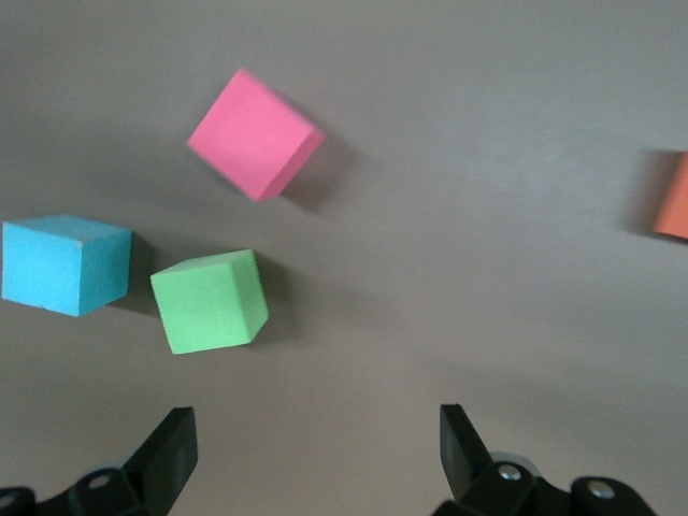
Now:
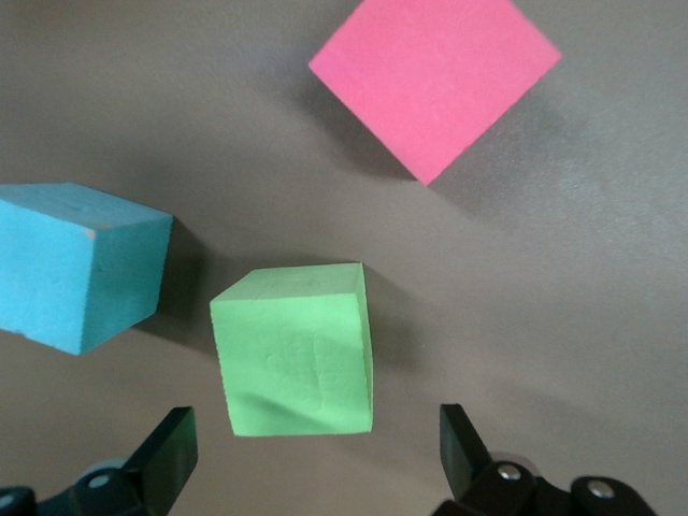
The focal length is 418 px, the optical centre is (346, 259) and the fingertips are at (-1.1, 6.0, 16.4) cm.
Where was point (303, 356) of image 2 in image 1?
[205, 302]
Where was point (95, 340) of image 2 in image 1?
[87, 307]
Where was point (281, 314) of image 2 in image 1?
[190, 279]
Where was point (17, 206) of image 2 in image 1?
[34, 231]
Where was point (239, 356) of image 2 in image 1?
[170, 305]
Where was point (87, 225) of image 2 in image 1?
[77, 238]
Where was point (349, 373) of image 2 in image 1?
[232, 309]
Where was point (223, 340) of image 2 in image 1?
[160, 297]
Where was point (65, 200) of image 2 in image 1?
[62, 225]
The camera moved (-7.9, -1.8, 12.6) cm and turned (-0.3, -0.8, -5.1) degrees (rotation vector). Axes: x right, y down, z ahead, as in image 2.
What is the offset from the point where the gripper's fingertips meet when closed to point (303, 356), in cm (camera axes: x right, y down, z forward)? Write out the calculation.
In image 1: (205, 302)
Lens distortion: small
With the camera's turn undone = (205, 302) rotated by (0.3, 0.8, 5.1) degrees = (208, 287)
Parallax in x = 208 - 303 = -95 px
Pixels from centre = 208 - 346 = -138 px
Depth = (focal length * move right - pixels from centre * move ahead) / parallax = (418 * (-7.9) - (-138) * 12.6) / (-95) = (-3302.2 - (-1738.8)) / (-95) = -1563.4 / (-95) = 16.5 cm
Right of the camera = (x - centre x) * depth / focal length = (303 - 346) * 16.5 / 418 = -1.7 cm
Down from the camera = (y - centre y) * depth / focal length = (356 - 259) * 16.5 / 418 = 3.8 cm
From the fingertips = (right, down, depth) - fingertips = (-1.7, 3.8, 16.5) - (-1.1, 6.0, 16.4) = (-0.6, -2.2, 0.1) cm
Between the fingers? no
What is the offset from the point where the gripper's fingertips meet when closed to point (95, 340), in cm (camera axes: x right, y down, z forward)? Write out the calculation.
In image 1: (87, 307)
Lens distortion: small
With the camera's turn undone = (87, 307) rotated by (0.3, 0.8, 5.1) degrees = (92, 282)
Parallax in y = 282 - 340 = -58 px
Pixels from centre = 282 - 259 = 23 px
Depth = (focal length * move down - pixels from centre * move ahead) / parallax = (418 * (-1.8) - 23 * 12.6) / (-58) = (-752.4 - 289.8) / (-58) = -1042.2 / (-58) = 18.0 cm
Right of the camera ~ -11.0 cm
Down from the camera ~ 3.5 cm
From the fingertips = (right, down, depth) - fingertips = (-11.0, 3.5, 18.0) - (-1.1, 6.0, 16.4) = (-9.9, -2.5, 1.6) cm
Between the fingers? no
